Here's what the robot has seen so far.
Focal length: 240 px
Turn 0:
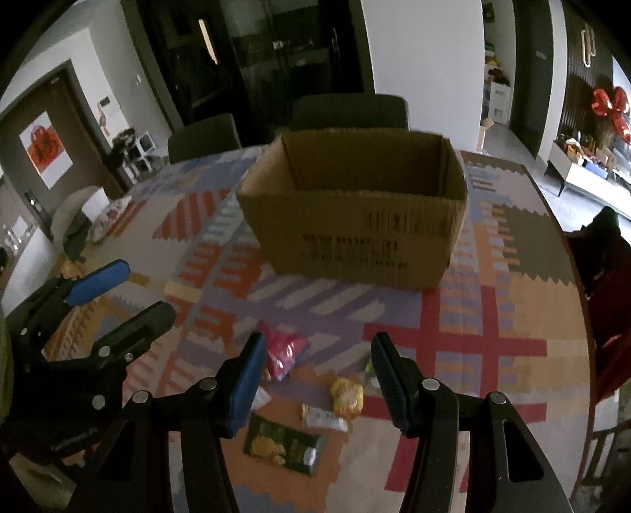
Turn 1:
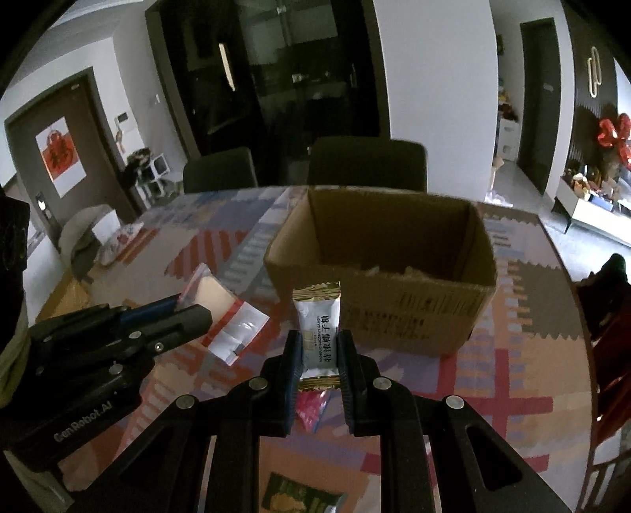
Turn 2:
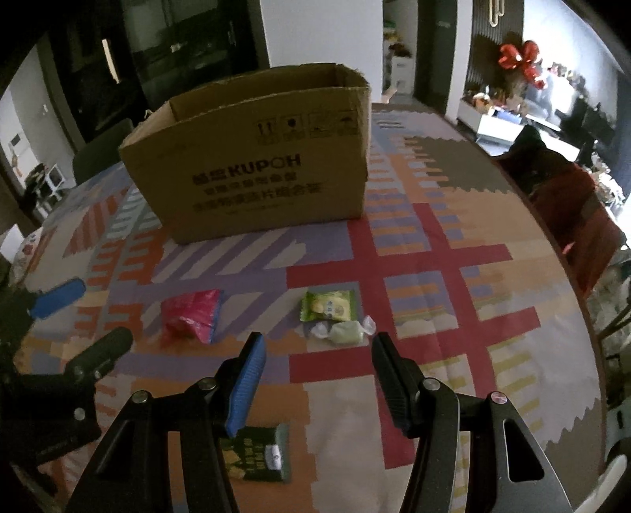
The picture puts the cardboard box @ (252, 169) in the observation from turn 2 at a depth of 20 centimetres.
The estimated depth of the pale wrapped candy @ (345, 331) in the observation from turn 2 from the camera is 19 centimetres.
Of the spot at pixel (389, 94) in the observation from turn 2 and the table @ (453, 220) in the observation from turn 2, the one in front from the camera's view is the table @ (453, 220) in the observation from turn 2.
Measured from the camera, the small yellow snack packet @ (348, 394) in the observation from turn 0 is 23 centimetres away.
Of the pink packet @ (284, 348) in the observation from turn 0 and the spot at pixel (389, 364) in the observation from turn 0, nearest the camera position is the spot at pixel (389, 364) in the observation from turn 0.
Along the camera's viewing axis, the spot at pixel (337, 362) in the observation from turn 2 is 19 centimetres out.
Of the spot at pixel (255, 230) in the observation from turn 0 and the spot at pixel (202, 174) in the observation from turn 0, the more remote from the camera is the spot at pixel (202, 174) in the observation from turn 0.
